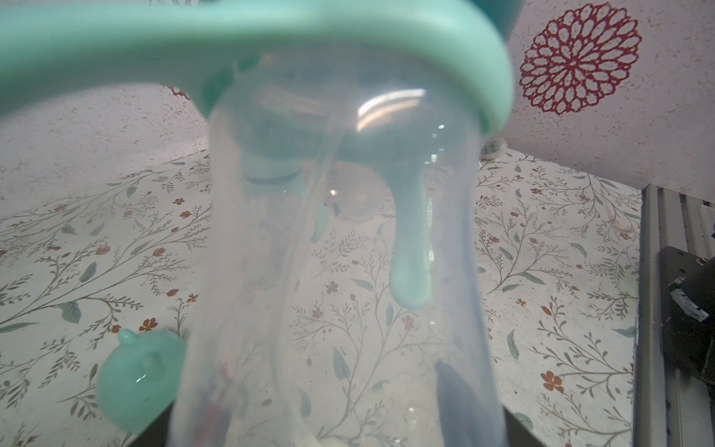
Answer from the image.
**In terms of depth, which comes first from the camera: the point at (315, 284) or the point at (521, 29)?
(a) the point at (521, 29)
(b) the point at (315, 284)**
b

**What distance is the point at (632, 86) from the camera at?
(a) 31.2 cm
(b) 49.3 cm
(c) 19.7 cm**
b

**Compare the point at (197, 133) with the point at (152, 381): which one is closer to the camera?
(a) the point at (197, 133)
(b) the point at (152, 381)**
b

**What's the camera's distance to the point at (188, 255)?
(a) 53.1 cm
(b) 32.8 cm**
b

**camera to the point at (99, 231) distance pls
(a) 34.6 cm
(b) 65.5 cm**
a

